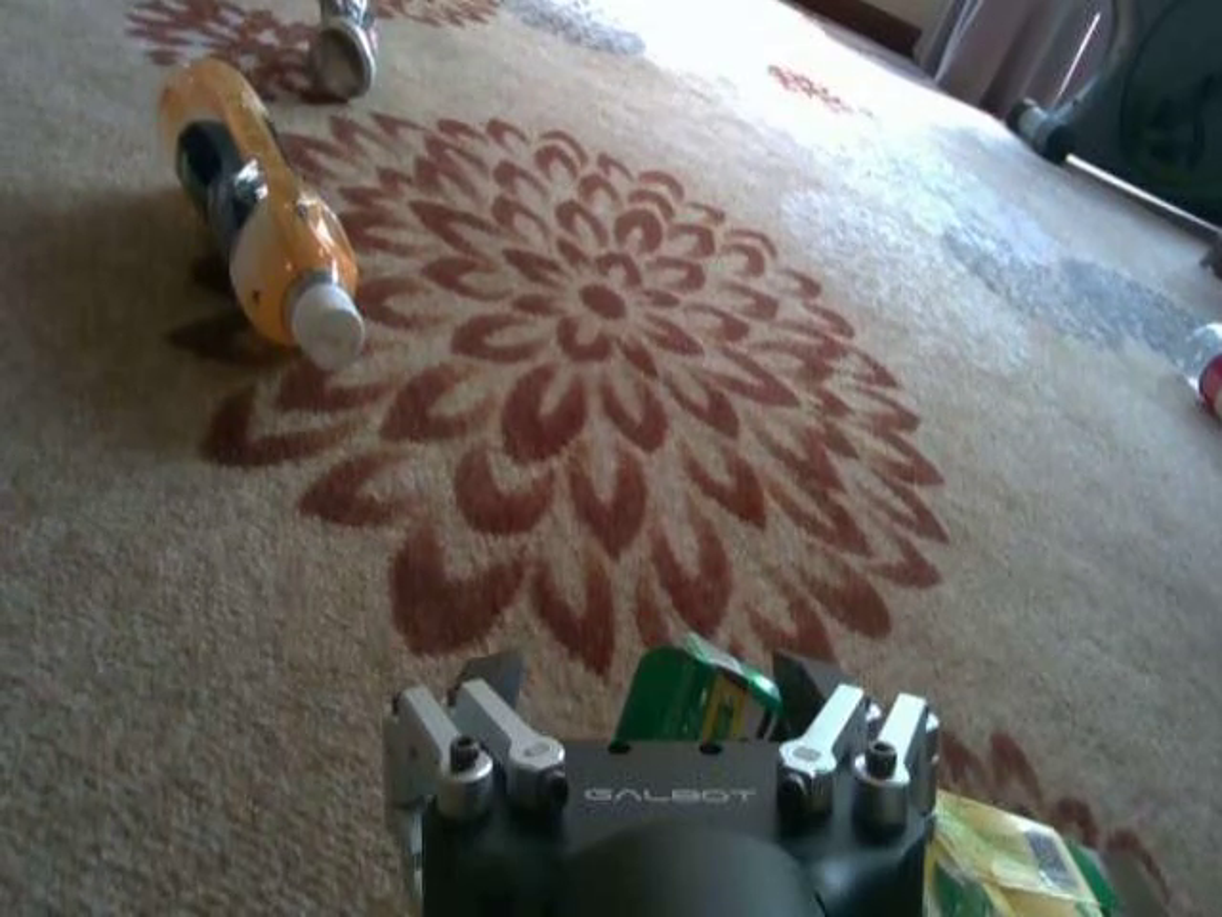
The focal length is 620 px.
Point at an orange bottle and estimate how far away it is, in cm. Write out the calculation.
Position in the image: (281, 239)
Opposite edges: (216, 240), (313, 192)
Size in pixels = √((313 − 216)² + (240 − 192)²) = 108 px
True size ≈ 5.8 cm
Distance = focal length × true size / size in pixels = 620 × 5.8 / 108 = 33.3 cm
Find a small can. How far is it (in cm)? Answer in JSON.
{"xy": [346, 39], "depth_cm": 56.8}
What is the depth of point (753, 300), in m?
0.581
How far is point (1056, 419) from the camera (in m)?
0.616
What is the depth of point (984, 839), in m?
0.263
